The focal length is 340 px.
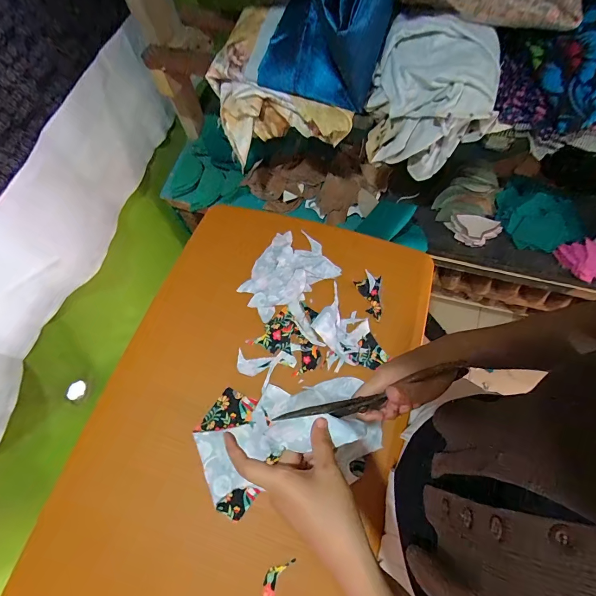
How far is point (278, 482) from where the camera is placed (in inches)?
10.18

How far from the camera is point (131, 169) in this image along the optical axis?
2.742ft

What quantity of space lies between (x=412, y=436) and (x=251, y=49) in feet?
2.029

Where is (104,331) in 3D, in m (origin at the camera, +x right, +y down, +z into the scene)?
(-0.511, 0.094, 0.905)

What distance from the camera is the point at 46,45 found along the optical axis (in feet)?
2.002

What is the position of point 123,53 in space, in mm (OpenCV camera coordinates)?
(-357, -497, 747)

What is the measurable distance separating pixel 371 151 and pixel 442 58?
0.155 meters

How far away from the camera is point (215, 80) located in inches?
23.27

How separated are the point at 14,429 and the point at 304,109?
813 millimetres

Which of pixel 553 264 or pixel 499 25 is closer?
pixel 499 25

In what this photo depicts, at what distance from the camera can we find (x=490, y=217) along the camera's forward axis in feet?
2.402

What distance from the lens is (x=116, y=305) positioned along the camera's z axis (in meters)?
0.933

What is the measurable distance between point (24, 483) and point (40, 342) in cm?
29.4

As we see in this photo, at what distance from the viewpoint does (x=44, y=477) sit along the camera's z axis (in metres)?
0.722

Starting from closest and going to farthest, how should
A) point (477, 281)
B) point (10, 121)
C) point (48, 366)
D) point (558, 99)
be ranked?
point (558, 99)
point (10, 121)
point (48, 366)
point (477, 281)

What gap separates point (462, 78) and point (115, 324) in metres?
0.933

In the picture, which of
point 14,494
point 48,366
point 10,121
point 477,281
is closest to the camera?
point 10,121

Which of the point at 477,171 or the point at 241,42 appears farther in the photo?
the point at 477,171

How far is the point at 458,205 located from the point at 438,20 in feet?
1.125

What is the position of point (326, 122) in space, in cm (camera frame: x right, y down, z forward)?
(4.8, -28.0, 56.6)

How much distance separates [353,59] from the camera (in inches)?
20.03

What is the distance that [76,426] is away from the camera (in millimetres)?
807
